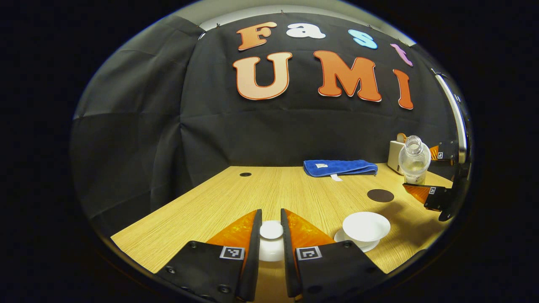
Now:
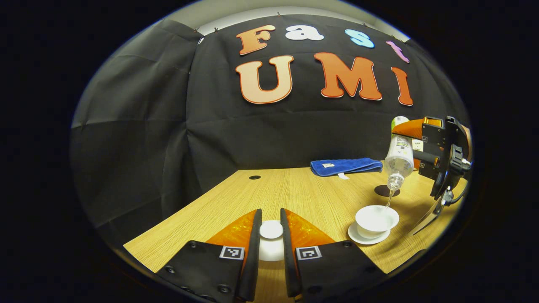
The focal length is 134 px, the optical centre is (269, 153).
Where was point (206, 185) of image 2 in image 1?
[197, 181]
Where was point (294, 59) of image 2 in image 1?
[293, 56]
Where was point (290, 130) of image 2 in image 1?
[284, 127]
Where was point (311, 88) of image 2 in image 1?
[309, 86]
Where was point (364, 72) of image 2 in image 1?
[364, 72]
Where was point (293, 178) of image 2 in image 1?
[284, 177]
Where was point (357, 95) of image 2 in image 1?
[356, 95]
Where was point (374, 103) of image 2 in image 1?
[372, 104]
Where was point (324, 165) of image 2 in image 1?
[317, 165]
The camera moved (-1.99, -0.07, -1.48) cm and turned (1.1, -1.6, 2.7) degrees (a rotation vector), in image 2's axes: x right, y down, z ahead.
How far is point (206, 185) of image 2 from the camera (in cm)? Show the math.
Same point in image 1: (197, 181)
Lens distortion: too large to triangulate
Depth by eye: about 74.3 cm
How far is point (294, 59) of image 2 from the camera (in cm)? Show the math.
Same point in image 1: (293, 56)
Lens distortion: too large to triangulate
Depth by eye: about 52.7 cm
